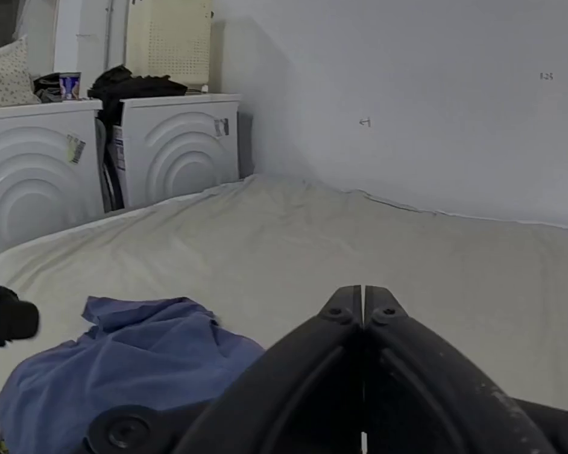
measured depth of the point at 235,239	2.8 feet
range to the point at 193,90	5.2 feet
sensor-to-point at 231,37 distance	5.2 feet
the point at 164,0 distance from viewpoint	4.2 feet
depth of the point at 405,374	0.2 feet
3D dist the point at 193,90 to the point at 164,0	1.5 feet
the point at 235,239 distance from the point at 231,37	4.1 feet
